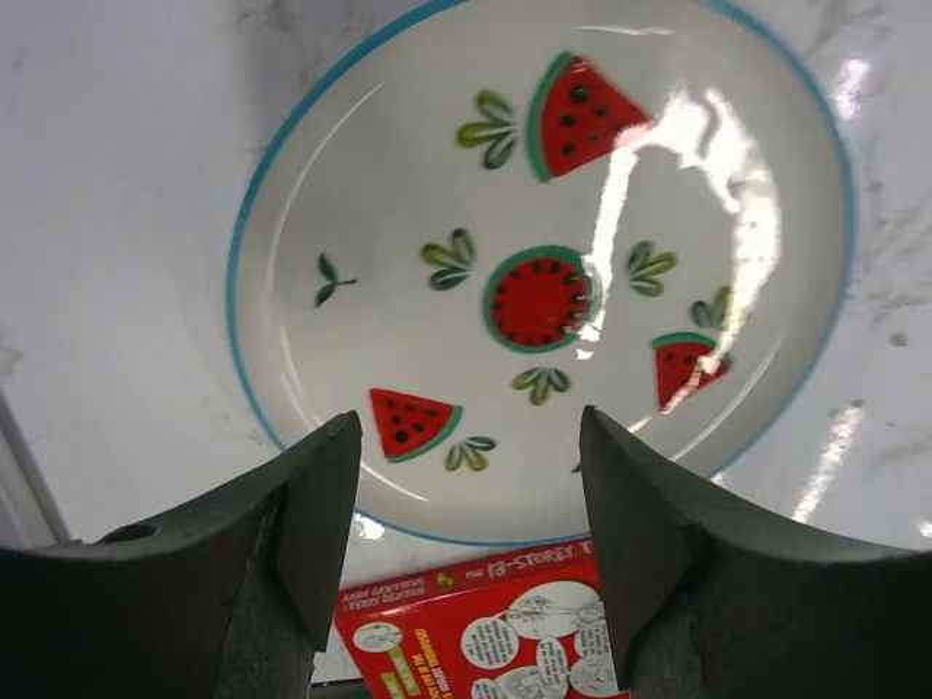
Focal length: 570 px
Identify whether the plate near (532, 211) is left or right of the gripper in the image.
Answer: Right
Should you shift left or right to be lined up with the red printed packet?
Answer: Right
Is the plate still farther away than 2 inches along the line the tool tip is pointing?
Answer: Yes
Depth estimate for the red printed packet, please. Answer in inches. Round it.
Answer: 11 inches
